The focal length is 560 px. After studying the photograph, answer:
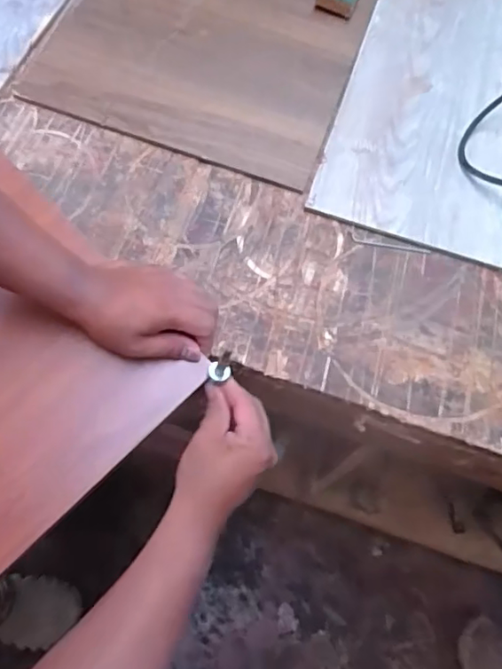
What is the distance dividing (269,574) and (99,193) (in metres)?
0.970

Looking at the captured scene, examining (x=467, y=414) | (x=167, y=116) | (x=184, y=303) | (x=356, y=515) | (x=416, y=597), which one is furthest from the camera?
(x=416, y=597)

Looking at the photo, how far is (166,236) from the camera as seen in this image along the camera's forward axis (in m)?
0.588

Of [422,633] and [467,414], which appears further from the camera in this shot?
[422,633]

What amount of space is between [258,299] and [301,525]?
33.29 inches

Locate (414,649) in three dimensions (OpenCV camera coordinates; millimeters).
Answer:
(327, 626, 1237)

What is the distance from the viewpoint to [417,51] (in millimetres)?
699

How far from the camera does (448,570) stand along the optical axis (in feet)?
4.056

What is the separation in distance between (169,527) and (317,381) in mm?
185

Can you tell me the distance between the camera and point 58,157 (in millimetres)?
606

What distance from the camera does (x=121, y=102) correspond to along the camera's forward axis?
63.2 cm

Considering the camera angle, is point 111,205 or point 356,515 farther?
point 356,515

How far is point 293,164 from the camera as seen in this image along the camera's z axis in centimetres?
61.9

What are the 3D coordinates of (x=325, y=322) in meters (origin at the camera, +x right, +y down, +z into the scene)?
(0.072, -0.016, 0.565)

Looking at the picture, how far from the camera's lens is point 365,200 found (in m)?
0.616

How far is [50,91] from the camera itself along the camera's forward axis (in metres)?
0.631

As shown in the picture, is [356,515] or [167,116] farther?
[356,515]

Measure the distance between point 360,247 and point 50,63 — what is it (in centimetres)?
43.9

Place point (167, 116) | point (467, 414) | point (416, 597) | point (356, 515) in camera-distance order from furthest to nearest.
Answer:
point (416, 597)
point (356, 515)
point (167, 116)
point (467, 414)

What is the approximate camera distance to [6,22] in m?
0.664

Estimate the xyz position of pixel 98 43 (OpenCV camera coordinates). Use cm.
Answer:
(-19.3, -37.0, 66.2)

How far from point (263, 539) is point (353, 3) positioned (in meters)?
1.052

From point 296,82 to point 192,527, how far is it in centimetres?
51.3
